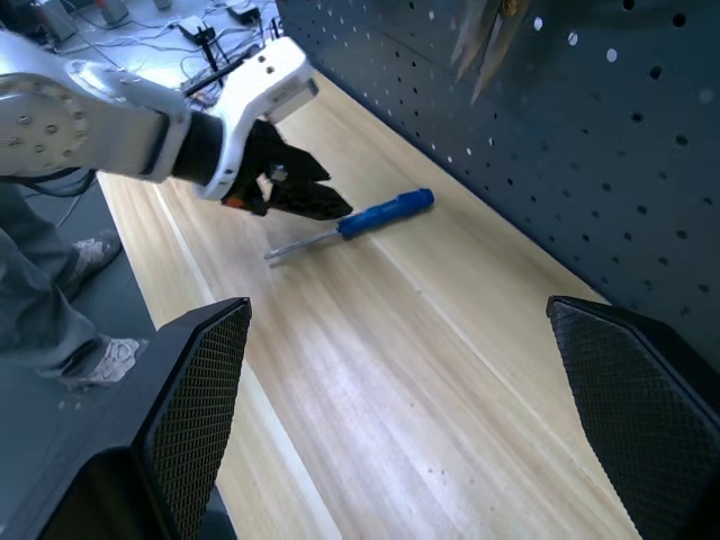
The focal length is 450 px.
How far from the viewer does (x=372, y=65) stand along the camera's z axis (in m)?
0.446

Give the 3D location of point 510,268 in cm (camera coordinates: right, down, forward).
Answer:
(12.1, 0.0, 34.8)

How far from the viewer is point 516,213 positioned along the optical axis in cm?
36.2

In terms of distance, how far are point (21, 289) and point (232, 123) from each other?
0.824 meters

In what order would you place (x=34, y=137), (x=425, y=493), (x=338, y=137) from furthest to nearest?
(x=338, y=137), (x=425, y=493), (x=34, y=137)

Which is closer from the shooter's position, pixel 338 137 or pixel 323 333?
pixel 323 333

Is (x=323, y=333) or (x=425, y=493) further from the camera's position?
(x=323, y=333)

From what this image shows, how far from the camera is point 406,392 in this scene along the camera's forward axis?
0.995 ft

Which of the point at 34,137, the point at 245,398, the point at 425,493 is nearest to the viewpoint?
the point at 34,137

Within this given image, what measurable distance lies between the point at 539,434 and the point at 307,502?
149 mm

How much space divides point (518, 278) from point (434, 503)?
0.565 ft

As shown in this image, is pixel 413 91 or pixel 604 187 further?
pixel 413 91

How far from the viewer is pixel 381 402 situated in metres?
0.302

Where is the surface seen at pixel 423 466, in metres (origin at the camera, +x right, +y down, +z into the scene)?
(0.042, 0.123, 0.275)

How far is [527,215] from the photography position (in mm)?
352

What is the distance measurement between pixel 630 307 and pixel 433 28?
247mm

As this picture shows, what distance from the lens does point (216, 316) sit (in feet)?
0.286

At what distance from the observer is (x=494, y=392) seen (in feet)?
0.965

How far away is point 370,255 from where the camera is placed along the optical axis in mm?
376

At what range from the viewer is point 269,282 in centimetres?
37.6

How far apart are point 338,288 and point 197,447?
0.957 ft

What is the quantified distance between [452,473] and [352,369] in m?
0.095

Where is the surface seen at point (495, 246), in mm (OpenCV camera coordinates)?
(114, -18, 362)
